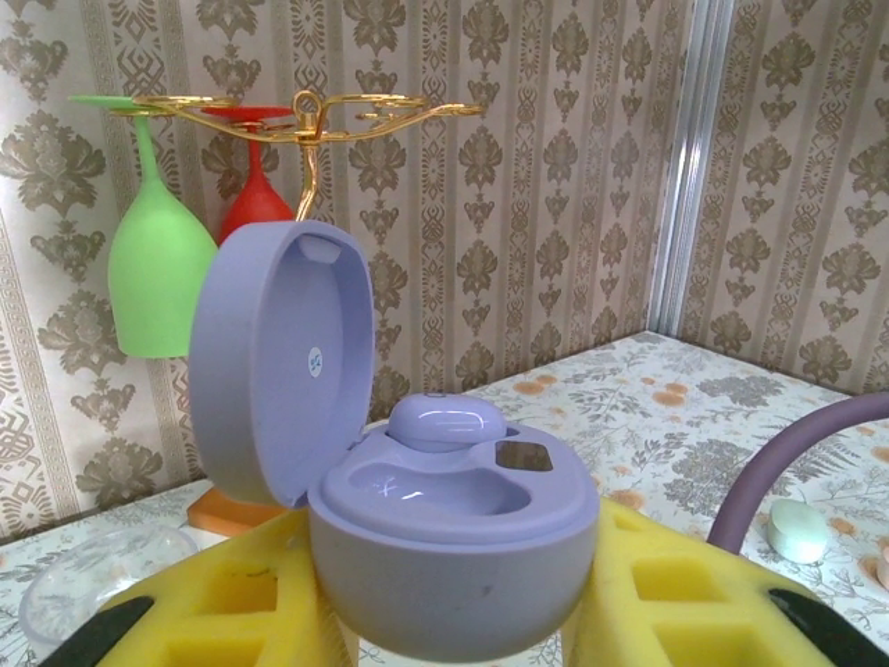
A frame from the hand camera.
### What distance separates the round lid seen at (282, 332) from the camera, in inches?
Maybe 3 in.

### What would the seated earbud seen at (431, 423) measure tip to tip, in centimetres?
Probably 2 cm.

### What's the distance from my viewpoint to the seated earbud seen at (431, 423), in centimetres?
I'd say 9 cm.

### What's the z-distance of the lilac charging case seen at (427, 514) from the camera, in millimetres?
60 mm from the camera.

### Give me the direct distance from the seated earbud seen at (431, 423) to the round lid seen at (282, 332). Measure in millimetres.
Estimated: 28 mm.

